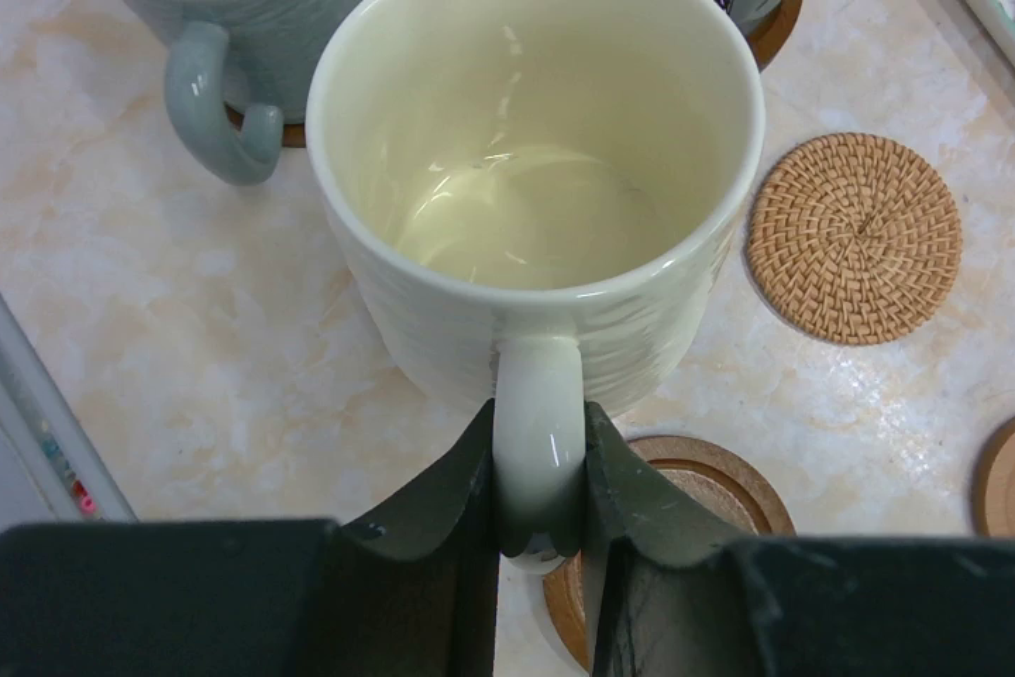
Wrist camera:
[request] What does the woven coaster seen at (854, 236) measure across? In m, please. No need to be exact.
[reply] Looks like 0.10 meters.
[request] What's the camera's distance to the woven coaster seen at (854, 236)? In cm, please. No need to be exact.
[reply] About 28 centimeters from the camera.
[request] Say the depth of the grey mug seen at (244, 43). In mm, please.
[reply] I'd estimate 210 millimeters.
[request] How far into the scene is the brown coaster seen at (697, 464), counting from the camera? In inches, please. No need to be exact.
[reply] I'd say 10 inches.
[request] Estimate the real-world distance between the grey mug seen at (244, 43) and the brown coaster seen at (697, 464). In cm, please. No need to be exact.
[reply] 24 centimeters or so.
